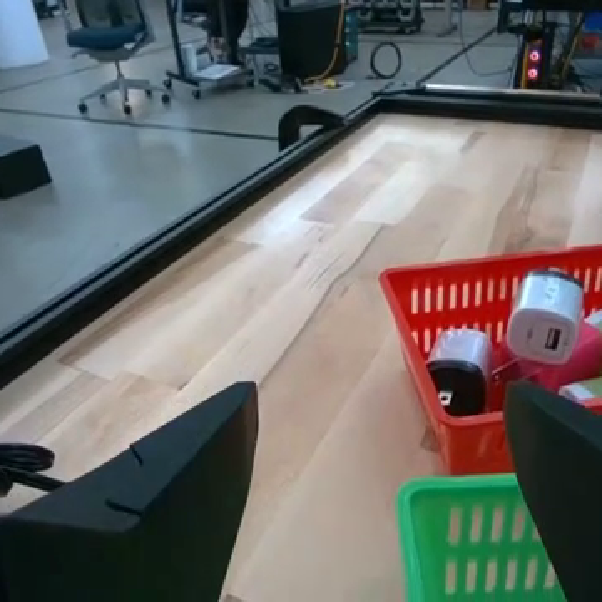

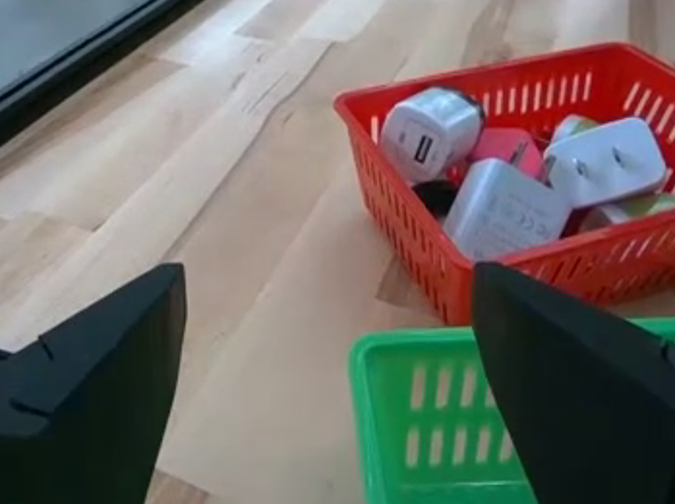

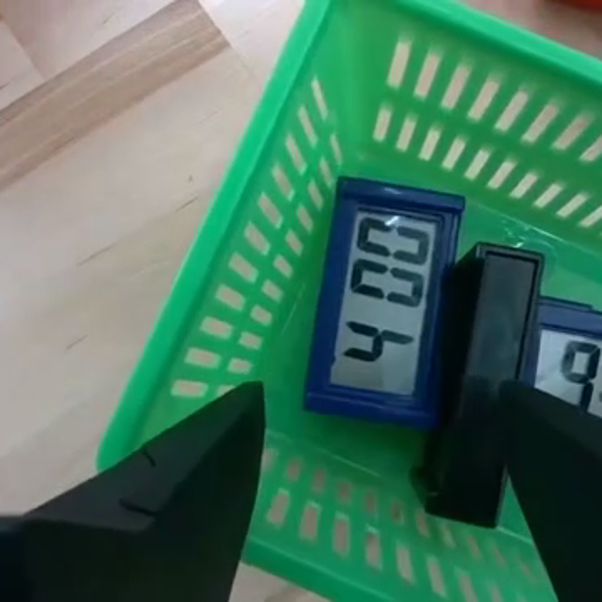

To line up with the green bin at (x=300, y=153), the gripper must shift left.
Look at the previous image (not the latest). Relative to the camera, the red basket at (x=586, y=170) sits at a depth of 238 mm.
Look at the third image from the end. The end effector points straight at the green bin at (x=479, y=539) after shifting 38 mm right and 81 mm down.
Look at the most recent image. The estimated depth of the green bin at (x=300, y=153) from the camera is 119 mm.
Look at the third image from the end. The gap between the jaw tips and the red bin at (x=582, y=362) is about 187 mm.
